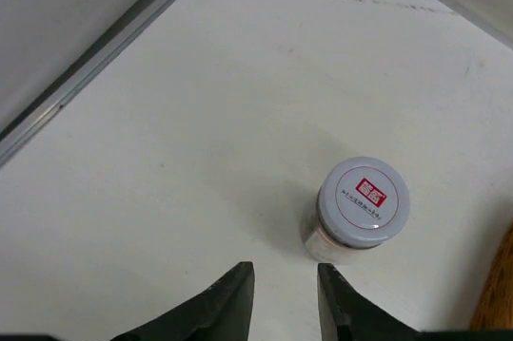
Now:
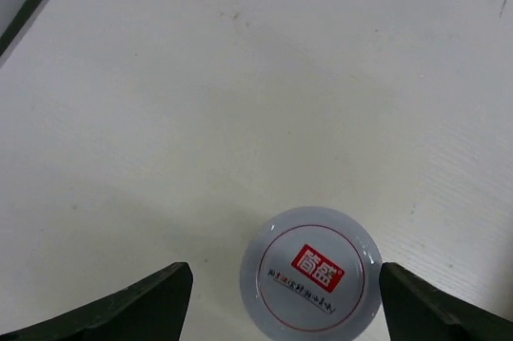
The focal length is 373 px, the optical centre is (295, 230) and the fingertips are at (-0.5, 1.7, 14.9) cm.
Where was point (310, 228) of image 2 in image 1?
[366, 169]
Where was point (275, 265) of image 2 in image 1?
[345, 187]
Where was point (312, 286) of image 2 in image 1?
[367, 202]
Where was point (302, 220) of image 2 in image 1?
[362, 164]
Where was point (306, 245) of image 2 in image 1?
[364, 178]
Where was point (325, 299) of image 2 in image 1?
[375, 211]
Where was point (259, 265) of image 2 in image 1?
[336, 186]
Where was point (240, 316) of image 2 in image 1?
[285, 256]
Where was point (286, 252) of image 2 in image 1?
[352, 181]
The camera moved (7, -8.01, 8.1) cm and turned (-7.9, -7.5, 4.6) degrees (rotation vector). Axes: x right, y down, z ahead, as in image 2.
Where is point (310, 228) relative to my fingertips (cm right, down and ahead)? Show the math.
Same point in image 1: (366, 169)
Lens distortion: small
Corrected for the turn = (366, 169) rotated by (7.9, 7.5, -4.6) degrees = (414, 103)
Disparity in y = 103 − 228 = -125 px
Pixels from centre = 103 − 230 = -127 px
Depth = (focal length × move down − pixels from centre × move ahead) / disparity = (373 × (-8.01) − (-127) × 8.1) / (-125) = (-2987.73 − (-1028.7)) / (-125) = -1959.03 / (-125) = 15.7 cm
Right of the camera = (x − centre x) × depth / focal length = (310 − 295) × 15.7 / 373 = 0.6 cm
Down from the camera = (y − centre y) × depth / focal length = (228 − 230) × 15.7 / 373 = -0.1 cm
Offset = (right, down, depth) − fingertips = (0.6, -0.1, 15.7) − (-0.5, 1.7, 14.9) = (1.1, -1.8, 0.8) cm
Between the fingers? no
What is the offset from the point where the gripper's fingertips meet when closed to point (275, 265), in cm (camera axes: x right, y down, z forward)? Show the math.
Same point in image 1: (345, 187)
Lens distortion: small
Corrected for the turn = (345, 187) rotated by (7.9, 7.5, -4.6) degrees = (392, 126)
Disparity in y = 126 − 265 = -139 px
Pixels from centre = 126 − 230 = -104 px
Depth = (focal length × move down − pixels from centre × move ahead) / disparity = (373 × (-8.01) − (-104) × 8.1) / (-139) = (-2987.73 − (-842.4)) / (-139) = -2145.33 / (-139) = 15.4 cm
Right of the camera = (x − centre x) × depth / focal length = (275 − 295) × 15.4 / 373 = -0.8 cm
Down from the camera = (y − centre y) × depth / focal length = (265 − 230) × 15.4 / 373 = 1.4 cm
Offset = (right, down, depth) − fingertips = (-0.8, 1.4, 15.4) − (-0.5, 1.7, 14.9) = (-0.3, -0.3, 0.5) cm
Between the fingers? maybe
